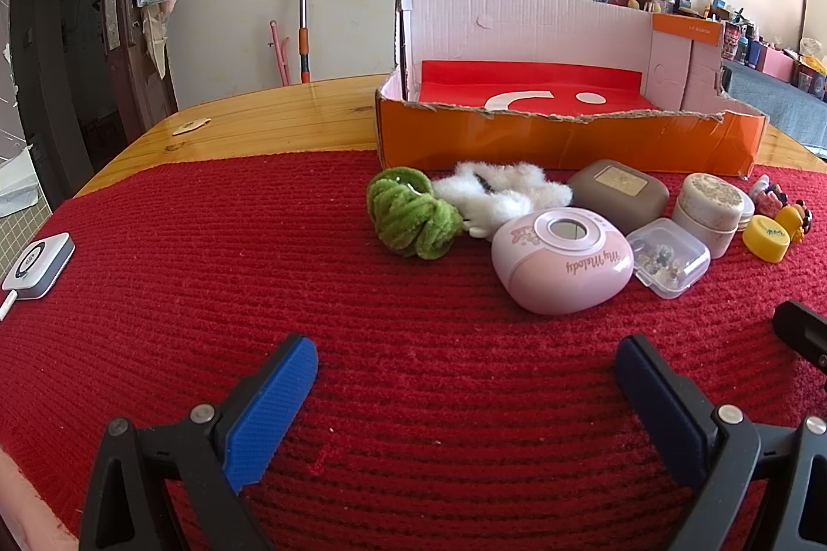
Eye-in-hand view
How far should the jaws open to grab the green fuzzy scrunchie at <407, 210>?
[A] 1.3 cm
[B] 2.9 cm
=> [B]
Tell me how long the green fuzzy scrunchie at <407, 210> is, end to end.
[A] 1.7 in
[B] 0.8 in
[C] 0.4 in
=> [A]
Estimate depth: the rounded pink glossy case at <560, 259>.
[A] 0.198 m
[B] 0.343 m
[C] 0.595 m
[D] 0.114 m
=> [D]
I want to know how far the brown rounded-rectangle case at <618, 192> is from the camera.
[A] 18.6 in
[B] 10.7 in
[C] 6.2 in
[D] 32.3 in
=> [C]
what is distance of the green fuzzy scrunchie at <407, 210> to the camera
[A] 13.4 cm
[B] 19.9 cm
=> [A]
